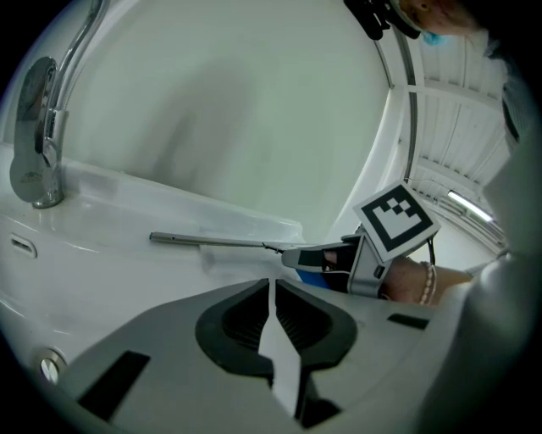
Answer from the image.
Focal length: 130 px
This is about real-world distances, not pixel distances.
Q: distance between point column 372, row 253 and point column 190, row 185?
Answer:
approx 44.3 centimeters
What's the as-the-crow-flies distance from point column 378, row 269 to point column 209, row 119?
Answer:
They're about 46.6 centimeters apart.
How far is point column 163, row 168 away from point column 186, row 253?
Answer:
Estimated: 29.6 centimeters.
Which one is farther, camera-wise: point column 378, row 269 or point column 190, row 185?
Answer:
That would be point column 190, row 185.
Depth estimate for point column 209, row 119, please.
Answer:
Somewhere near 29.3 centimeters.
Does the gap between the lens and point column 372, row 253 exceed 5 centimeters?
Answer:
Yes
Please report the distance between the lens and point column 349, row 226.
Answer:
97.5 centimeters or so.
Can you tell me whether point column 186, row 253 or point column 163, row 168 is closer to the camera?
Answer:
Point column 186, row 253, by the look of it.
